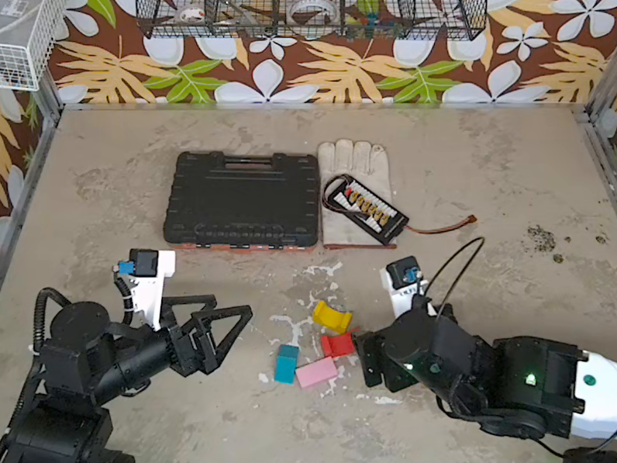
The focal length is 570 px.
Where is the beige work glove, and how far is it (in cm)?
(367, 164), 111.2 cm
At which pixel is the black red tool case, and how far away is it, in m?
(216, 202), 1.015 m
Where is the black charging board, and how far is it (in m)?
(376, 217), 1.020 m
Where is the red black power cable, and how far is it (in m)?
(469, 219), 1.046 m
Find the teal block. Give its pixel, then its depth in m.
(284, 371), 0.869 m
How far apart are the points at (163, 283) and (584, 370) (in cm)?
43.7
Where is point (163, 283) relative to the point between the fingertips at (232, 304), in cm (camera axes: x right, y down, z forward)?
-7.1, -4.0, -6.5
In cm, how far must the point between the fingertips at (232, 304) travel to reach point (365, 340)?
17.4
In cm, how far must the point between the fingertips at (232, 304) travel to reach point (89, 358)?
20.1
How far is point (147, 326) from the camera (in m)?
0.654
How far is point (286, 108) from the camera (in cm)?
124.4
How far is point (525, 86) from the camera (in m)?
1.233
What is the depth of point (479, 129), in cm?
119.4
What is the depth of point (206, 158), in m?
1.066
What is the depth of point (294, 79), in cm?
121.7
